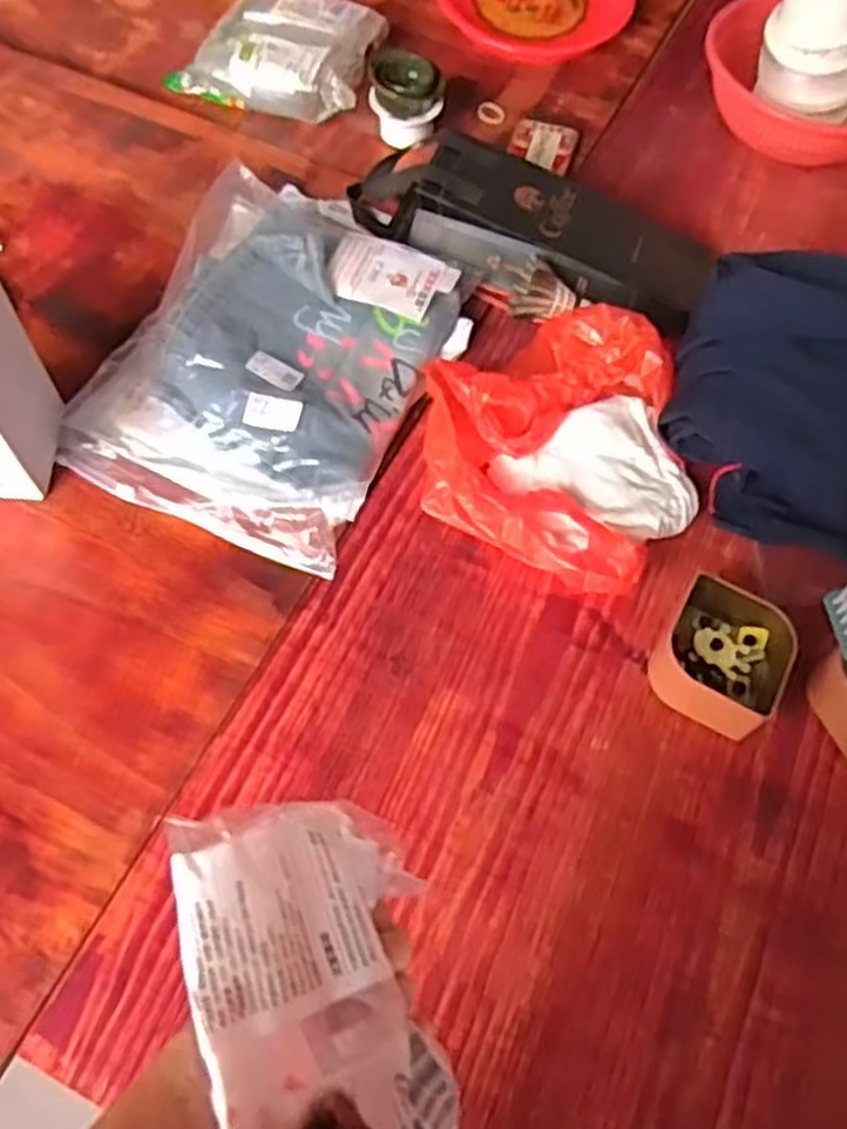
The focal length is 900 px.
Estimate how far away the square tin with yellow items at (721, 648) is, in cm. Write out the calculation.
Opposite edges: (758, 597), (692, 722)
Physical size ≈ 11.8 cm
Size in the image = √((758 − 692)² + (722 − 597)²) = 141 px
Distance = focal length × physical size ÷ size in the image = 900 × 11.8 ÷ 141 = 75.3 cm
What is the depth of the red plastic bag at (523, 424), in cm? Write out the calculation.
Opposite edges: (588, 307), (588, 593)
Physical size ≈ 26.8 cm
Size in the image = 593 − 307 = 286 px
Distance = focal length × physical size ÷ size in the image = 900 × 26.8 ÷ 286 = 84.3 cm
